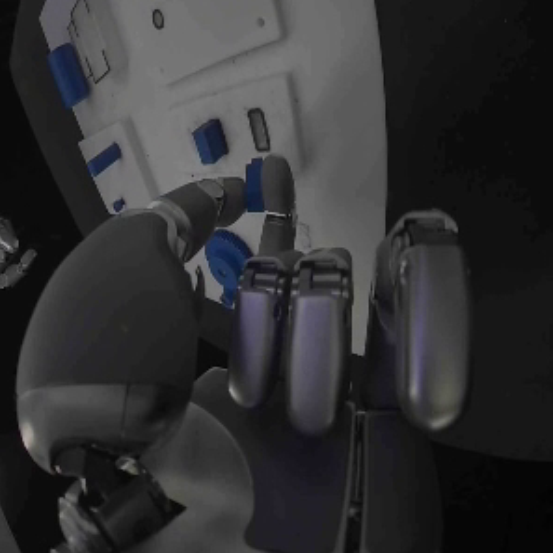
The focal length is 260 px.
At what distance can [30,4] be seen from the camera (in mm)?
161

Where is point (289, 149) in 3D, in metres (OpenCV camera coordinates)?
(0.010, -0.062, 0.151)

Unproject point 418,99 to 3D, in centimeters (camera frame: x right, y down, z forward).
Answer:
(7.9, -7.0, 11.4)

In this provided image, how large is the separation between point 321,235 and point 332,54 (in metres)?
0.10

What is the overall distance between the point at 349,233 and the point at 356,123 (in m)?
0.07

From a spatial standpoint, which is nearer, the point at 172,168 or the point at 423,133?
the point at 423,133

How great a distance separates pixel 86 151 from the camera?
0.889 ft

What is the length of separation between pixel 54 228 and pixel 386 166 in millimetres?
1644

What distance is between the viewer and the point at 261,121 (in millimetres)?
147

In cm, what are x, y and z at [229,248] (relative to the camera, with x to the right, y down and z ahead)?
(-4.4, -2.1, 23.9)

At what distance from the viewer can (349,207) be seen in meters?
0.17

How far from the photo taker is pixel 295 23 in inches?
4.32

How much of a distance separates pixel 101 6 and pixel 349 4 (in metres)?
0.20

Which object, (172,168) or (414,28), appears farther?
(172,168)

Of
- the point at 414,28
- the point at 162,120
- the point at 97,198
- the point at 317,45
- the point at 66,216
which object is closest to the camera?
the point at 414,28

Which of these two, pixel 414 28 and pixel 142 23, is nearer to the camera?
pixel 414 28

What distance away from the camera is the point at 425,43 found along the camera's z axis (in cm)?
9.5

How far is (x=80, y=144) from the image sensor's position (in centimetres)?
27.0

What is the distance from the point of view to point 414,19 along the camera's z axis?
90 millimetres

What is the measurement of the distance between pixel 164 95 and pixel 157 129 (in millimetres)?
36

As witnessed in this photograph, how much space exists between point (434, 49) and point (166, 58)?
0.567 feet

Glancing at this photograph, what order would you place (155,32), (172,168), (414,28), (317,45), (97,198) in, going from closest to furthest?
(414,28)
(317,45)
(155,32)
(172,168)
(97,198)

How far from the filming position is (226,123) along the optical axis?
16.0cm
